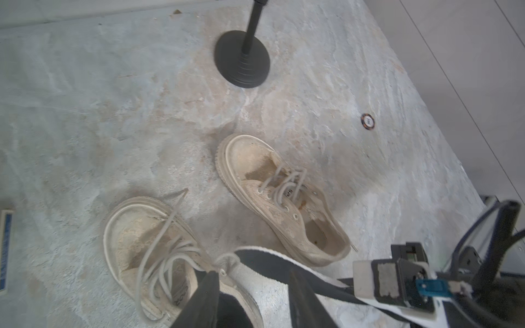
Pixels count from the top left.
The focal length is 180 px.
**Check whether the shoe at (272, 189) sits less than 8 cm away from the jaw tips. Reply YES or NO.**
NO

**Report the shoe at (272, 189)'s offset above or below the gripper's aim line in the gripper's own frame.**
down: 4.7 cm

